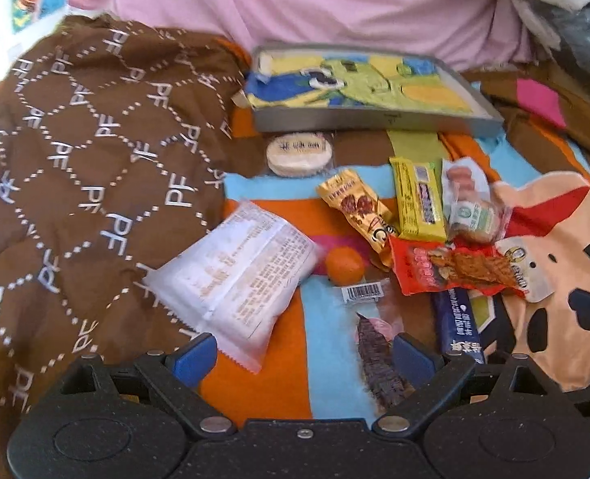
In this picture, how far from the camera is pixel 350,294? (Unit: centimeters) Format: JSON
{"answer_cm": 24.7}
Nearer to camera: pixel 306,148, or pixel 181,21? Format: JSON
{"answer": "pixel 306,148"}
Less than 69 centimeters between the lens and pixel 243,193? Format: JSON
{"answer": true}
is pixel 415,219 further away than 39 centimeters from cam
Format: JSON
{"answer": false}
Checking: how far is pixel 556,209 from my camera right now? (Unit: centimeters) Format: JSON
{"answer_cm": 27.0}
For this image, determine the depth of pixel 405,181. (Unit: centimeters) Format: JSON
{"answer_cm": 31.3}
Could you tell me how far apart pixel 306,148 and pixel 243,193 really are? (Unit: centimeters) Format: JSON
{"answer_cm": 8.8}
